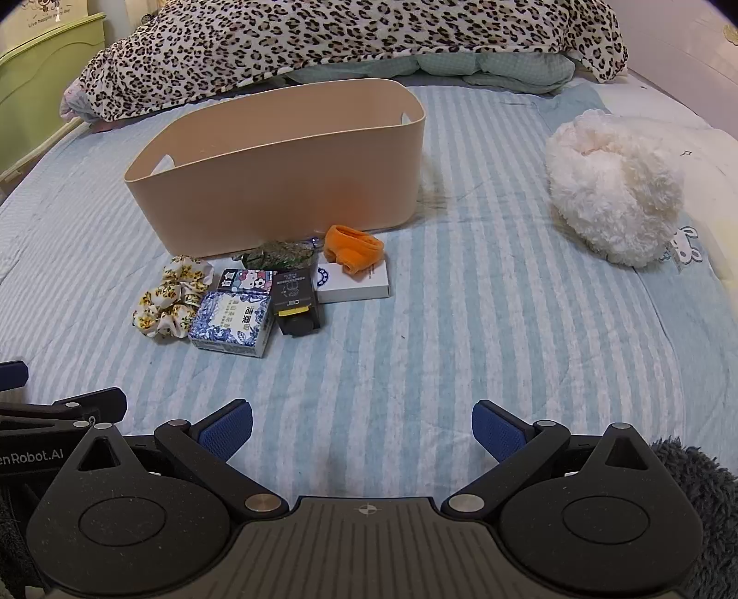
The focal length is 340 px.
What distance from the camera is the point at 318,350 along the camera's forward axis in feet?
0.855

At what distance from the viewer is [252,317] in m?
0.254

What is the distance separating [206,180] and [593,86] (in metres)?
0.822

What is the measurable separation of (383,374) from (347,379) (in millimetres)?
26

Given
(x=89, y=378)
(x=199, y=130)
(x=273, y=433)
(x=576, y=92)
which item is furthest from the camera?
(x=576, y=92)

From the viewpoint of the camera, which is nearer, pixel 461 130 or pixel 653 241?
pixel 653 241

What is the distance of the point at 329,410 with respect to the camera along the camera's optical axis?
9.22 inches

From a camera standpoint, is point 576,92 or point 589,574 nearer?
point 589,574

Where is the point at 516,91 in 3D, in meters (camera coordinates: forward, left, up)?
(0.633, -0.357, 0.559)

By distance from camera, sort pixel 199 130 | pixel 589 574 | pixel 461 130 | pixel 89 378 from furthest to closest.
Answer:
pixel 461 130 → pixel 199 130 → pixel 89 378 → pixel 589 574

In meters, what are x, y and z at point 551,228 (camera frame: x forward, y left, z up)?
(0.325, -0.198, 0.103)

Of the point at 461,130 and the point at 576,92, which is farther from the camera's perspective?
the point at 576,92

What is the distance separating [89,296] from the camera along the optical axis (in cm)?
30.8

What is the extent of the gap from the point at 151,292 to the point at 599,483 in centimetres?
31.5

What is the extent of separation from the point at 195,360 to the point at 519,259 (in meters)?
0.304

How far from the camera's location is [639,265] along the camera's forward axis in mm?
288

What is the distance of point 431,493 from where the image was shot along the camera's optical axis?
7.91 inches

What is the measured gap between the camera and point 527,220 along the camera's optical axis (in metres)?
0.332

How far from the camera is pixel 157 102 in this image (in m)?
0.627

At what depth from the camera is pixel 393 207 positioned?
1.008 feet

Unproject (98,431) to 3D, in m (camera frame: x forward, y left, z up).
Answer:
(0.071, 0.075, -0.030)

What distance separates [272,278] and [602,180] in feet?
1.062

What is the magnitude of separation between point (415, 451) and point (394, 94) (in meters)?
0.376
